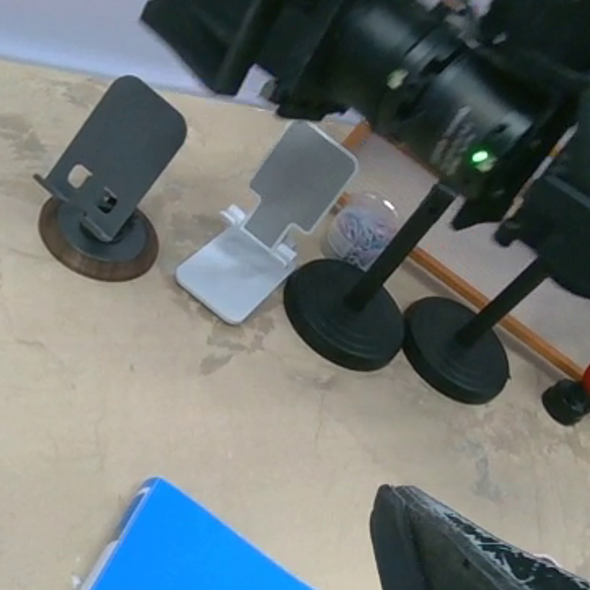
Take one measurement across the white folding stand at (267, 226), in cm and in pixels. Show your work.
True size ≈ 15.6 cm
Opposite edges: (206, 305), (335, 141)
Size in the image = √((335 − 206)² + (305 − 141)²) = 209 px
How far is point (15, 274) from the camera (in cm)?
49.3
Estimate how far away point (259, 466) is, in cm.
48.7
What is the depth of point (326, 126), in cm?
76.2
